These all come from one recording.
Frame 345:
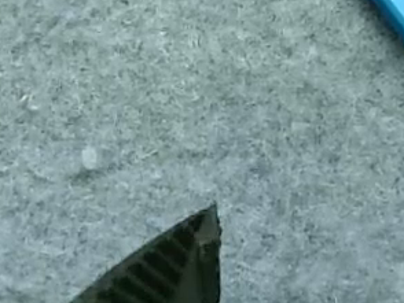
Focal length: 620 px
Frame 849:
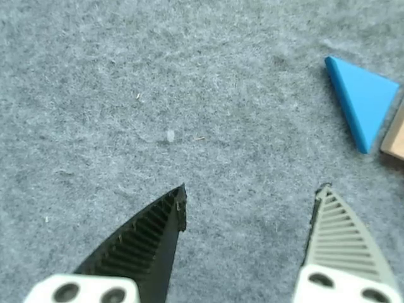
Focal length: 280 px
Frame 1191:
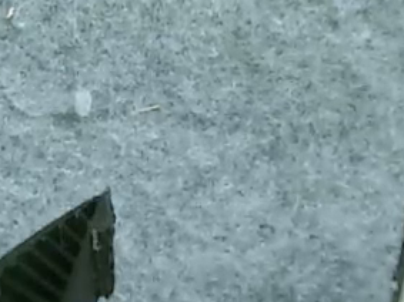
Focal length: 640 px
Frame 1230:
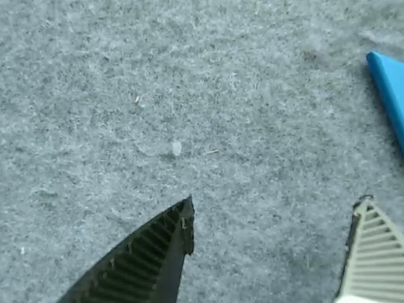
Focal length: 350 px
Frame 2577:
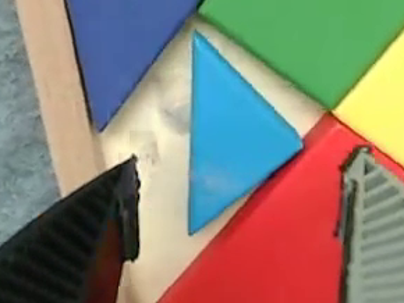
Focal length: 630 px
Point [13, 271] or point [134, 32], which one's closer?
point [13, 271]
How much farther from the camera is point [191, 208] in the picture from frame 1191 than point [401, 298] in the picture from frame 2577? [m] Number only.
0.056
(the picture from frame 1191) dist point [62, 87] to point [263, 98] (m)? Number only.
0.045
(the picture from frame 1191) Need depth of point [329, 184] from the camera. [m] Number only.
0.145
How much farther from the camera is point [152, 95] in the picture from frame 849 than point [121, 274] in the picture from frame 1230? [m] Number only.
0.052
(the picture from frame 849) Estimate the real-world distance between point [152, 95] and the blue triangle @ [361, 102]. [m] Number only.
0.098
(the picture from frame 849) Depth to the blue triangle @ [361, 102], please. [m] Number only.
0.128
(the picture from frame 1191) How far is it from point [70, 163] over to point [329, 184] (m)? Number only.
0.058
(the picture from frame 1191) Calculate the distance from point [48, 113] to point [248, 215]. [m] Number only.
0.050
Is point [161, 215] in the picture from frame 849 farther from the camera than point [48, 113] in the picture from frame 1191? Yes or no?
No
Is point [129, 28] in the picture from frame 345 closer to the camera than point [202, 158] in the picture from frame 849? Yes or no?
No
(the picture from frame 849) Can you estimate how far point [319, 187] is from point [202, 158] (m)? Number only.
0.060
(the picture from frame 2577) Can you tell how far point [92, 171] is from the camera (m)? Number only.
0.141
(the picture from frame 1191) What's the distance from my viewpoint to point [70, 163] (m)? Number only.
0.144
